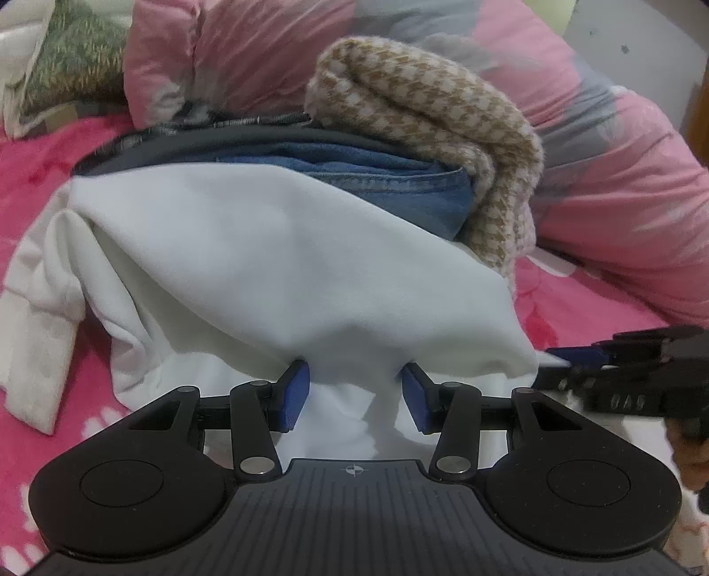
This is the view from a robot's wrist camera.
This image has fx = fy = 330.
Compute the depth of the surface at (582, 226) in camera coordinates. [mm]
around 367 mm

Order the surface at (174, 309) and the surface at (190, 448) by distance to the camera: which is closest?
the surface at (190, 448)

Work out how far the surface at (494, 354) is from the camera's viewpoint. [mm]
around 159 mm

Where along the depth axis is the surface at (196, 149), counting from the camera in mm?
around 166 mm

Give the depth of the surface at (433, 187) relative to the camera. [mm]
around 188 mm

